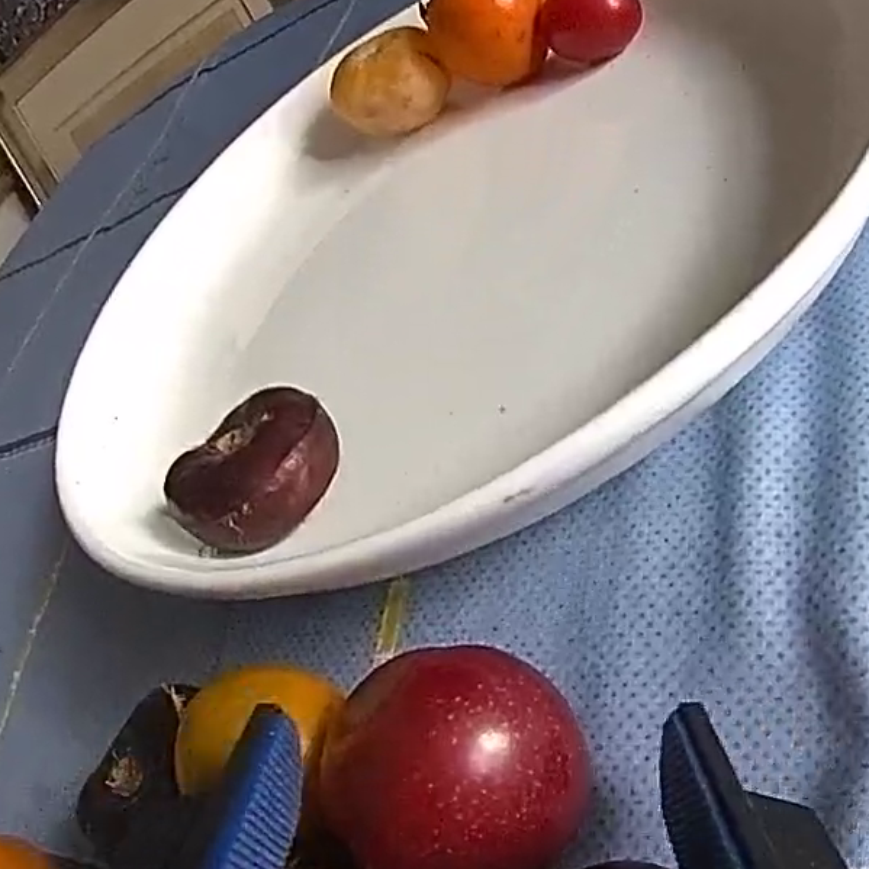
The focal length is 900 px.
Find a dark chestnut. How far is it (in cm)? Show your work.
Pixel: (253, 466)
Edge pixels: (190, 534), (328, 414)
Apparent size = √((328 - 190)² + (534 - 414)²) = 183 px
Real size ≈ 4.1 cm
Distance = focal length × real size / apparent size = 900 × 4.1 / 183 = 20.2 cm
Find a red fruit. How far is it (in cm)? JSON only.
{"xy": [457, 768], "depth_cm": 11.6}
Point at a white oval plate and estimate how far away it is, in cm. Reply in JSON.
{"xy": [769, 324], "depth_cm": 12.5}
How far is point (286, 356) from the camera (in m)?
0.26
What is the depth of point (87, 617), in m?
0.25
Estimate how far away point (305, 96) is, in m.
0.31
